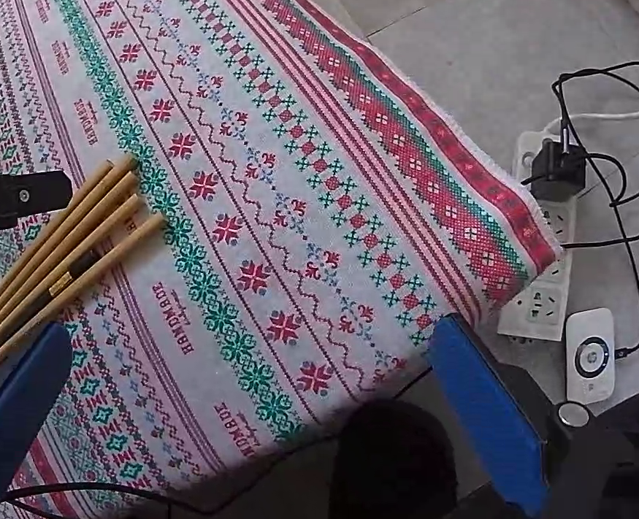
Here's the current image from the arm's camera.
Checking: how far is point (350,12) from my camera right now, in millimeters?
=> 515
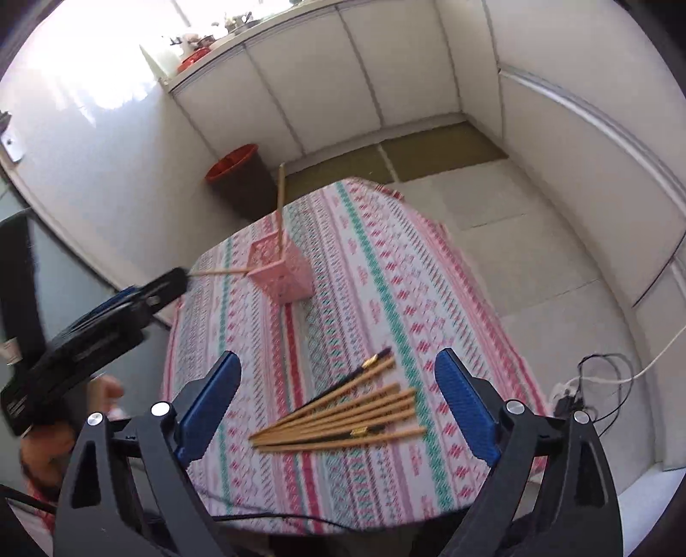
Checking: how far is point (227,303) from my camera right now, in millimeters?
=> 515
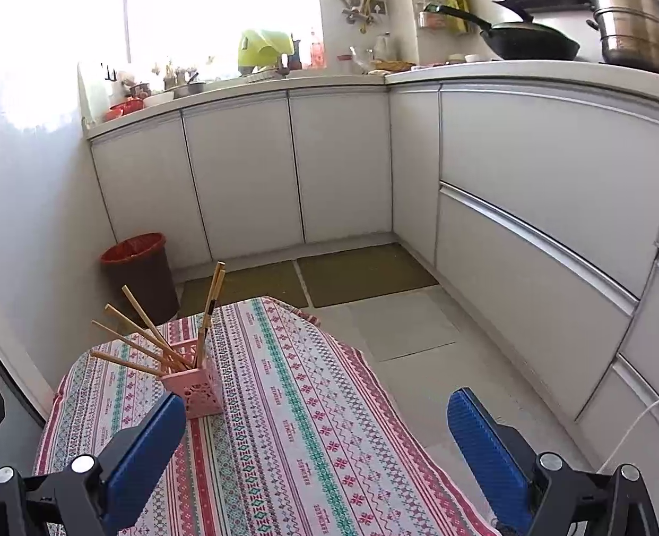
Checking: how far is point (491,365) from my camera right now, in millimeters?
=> 822
